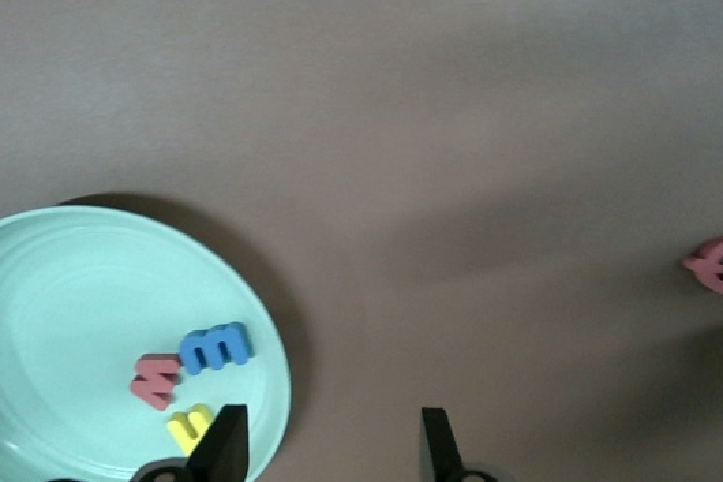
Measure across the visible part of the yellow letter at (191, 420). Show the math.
Actual size: about 2.8 cm
Edges: (176, 442), (202, 405)
Size in pixels = sqrt((202 - 176)^2 + (442 - 405)^2) = 45 px
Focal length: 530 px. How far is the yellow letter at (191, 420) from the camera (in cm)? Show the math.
Distance = focal length * actual size / size in pixels = 530 * 2.8 / 45 = 33.0 cm
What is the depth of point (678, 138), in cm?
27.3
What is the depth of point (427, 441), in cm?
13.7
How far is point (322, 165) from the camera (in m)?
0.28
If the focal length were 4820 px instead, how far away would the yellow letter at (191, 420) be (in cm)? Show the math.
Distance = focal length * actual size / size in pixels = 4820 * 2.8 / 45 = 299.9 cm
